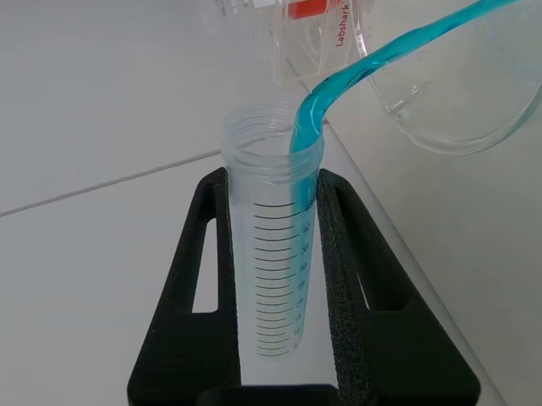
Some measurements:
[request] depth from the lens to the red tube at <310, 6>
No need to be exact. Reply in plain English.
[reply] The camera is separated from the red tube at <310, 6> by 0.30 m.
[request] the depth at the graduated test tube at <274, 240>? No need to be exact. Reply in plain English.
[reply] In this image, the depth of the graduated test tube at <274, 240> is roughly 0.14 m.
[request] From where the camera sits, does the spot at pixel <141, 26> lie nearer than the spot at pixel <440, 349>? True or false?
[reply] False
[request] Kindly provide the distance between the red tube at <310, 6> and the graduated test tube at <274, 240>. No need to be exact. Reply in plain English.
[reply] A straight line from the red tube at <310, 6> to the graduated test tube at <274, 240> would be 0.22 m long.
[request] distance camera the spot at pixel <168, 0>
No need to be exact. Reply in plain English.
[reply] The distance between the lens and the spot at pixel <168, 0> is 0.57 m.
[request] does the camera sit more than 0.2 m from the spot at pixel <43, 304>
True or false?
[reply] True
